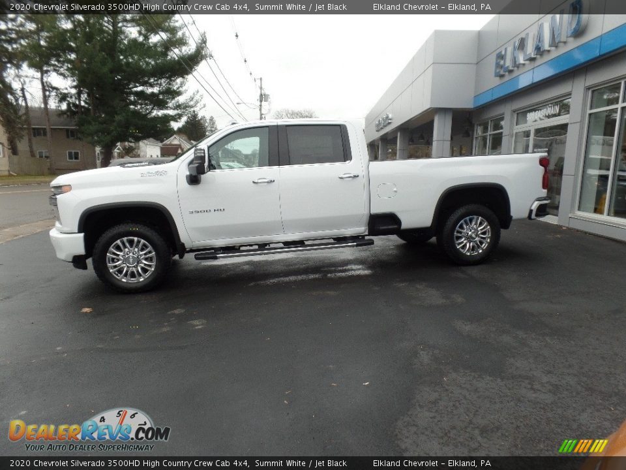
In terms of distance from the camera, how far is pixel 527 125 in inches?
470

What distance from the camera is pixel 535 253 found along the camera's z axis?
6918mm

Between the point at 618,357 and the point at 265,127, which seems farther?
the point at 265,127

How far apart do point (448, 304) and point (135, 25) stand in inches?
1342

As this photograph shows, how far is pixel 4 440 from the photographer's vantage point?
251 cm

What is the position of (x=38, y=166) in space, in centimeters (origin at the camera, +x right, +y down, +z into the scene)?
(-2936, -737, 4291)

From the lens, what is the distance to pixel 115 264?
5109 millimetres

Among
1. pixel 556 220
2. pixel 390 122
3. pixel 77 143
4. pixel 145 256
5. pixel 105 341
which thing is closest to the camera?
pixel 105 341

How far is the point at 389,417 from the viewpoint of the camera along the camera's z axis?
104 inches

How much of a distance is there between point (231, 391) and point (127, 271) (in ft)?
9.52

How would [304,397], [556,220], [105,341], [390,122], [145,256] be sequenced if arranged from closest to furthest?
[304,397] → [105,341] → [145,256] → [556,220] → [390,122]

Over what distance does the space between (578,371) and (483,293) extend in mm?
1831

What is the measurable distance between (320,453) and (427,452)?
0.62 m

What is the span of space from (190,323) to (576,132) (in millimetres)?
9443

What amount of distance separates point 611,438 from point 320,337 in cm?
249

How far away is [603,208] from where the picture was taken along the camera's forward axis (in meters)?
8.58

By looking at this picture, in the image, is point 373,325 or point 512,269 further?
point 512,269

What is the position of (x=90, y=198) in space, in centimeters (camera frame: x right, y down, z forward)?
(-272, -45, 490)

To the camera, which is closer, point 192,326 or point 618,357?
point 618,357

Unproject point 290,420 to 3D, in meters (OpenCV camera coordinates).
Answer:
(-0.15, 1.22, 2.65)

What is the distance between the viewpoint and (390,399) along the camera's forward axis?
283 cm

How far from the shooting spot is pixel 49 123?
43.6 meters

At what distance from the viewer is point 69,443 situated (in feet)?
8.24
